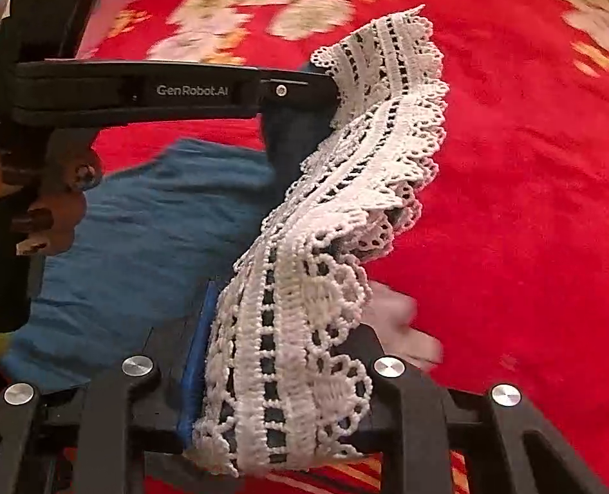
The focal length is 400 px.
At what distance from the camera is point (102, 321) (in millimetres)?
233

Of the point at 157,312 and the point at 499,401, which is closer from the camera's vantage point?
the point at 499,401

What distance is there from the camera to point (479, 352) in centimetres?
17.0

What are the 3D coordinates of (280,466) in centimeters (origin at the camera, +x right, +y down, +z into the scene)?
(-0.4, 4.6, 7.4)

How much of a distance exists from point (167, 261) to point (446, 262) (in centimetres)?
17.2

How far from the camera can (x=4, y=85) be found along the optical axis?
9.1 cm

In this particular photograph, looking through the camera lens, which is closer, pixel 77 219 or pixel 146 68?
pixel 146 68

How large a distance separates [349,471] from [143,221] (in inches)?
8.65

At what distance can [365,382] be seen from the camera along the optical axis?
0.079 meters

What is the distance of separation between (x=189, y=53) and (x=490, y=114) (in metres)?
0.386

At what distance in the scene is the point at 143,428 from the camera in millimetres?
66

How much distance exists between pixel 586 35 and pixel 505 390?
0.381m

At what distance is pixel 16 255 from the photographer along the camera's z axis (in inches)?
5.55

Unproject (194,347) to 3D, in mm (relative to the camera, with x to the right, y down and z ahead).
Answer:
(-26, 25, 90)

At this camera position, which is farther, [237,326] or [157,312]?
[157,312]

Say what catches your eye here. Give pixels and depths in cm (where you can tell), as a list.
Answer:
- blue denim (150, 234): 26.6 cm
- lace hem (369, 157)

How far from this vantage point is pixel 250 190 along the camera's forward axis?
0.872 ft

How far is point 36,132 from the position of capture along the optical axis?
0.358 feet
